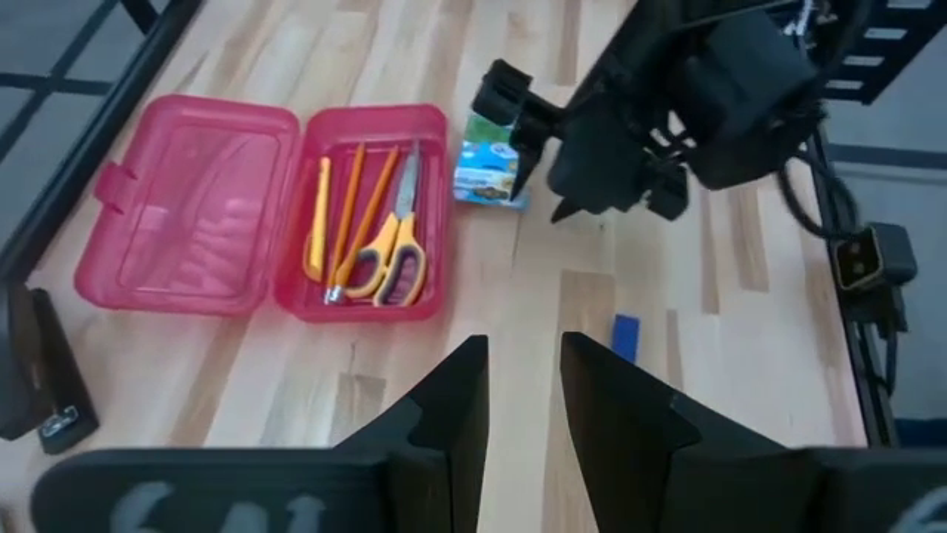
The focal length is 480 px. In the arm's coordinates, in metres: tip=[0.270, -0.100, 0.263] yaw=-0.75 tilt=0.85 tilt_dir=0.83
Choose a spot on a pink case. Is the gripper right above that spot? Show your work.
Pink case: at (204, 194)
Spot straight below the gripper: (498, 476)
Gap right in the picture: about -0.265 m
Gap up in the picture: about 0.234 m
Picture right, in the arm's axes = (cos(yaw), sin(yaw)) = (cos(-0.75), sin(-0.75)) = (0.732, -0.682)
Picture up, in the arm's axes = (-sin(yaw), cos(yaw)) = (0.682, 0.732)
Move = gap right * picture right + gap up * picture up = -0.265 * (0.732, -0.682) + 0.234 * (0.682, 0.732) = (-0.034, 0.352) m
Goal = tip + move = (0.270, -0.100) + (-0.034, 0.352) = (0.236, 0.252) m
Distance to move = sqrt((-0.034)^2 + 0.352^2) = 0.354 m
Lined up (within 0.02 m)? 0.354 >= 0.02, so no
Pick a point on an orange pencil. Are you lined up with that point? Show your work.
Orange pencil: at (344, 273)
Spot straight below the gripper: (498, 476)
Gap right in the picture: about -0.131 m
Gap up in the picture: about 0.163 m
Picture right, in the arm's axes = (cos(yaw), sin(yaw)) = (cos(-0.75), sin(-0.75)) = (0.732, -0.682)
Picture up, in the arm's axes = (-sin(yaw), cos(yaw)) = (0.682, 0.732)
Move = gap right * picture right + gap up * picture up = -0.131 * (0.732, -0.682) + 0.163 * (0.682, 0.732) = (0.015, 0.209) m
Goal = tip + move = (0.270, -0.100) + (0.015, 0.209) = (0.285, 0.109) m
Distance to move = sqrt(0.015^2 + 0.209^2) = 0.210 m
Lined up (within 0.02 m)? 0.210 >= 0.02, so no
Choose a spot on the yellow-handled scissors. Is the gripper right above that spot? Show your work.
Yellow-handled scissors: at (392, 249)
Spot straight below the gripper: (498, 476)
Gap right in the picture: about -0.092 m
Gap up in the picture: about 0.189 m
Picture right, in the arm's axes = (cos(yaw), sin(yaw)) = (cos(-0.75), sin(-0.75)) = (0.732, -0.682)
Picture up, in the arm's axes = (-sin(yaw), cos(yaw)) = (0.682, 0.732)
Move = gap right * picture right + gap up * picture up = -0.092 * (0.732, -0.682) + 0.189 * (0.682, 0.732) = (0.062, 0.201) m
Goal = tip + move = (0.270, -0.100) + (0.062, 0.201) = (0.332, 0.101) m
Distance to move = sqrt(0.062^2 + 0.201^2) = 0.210 m
Lined up (within 0.02 m)? 0.210 >= 0.02, so no
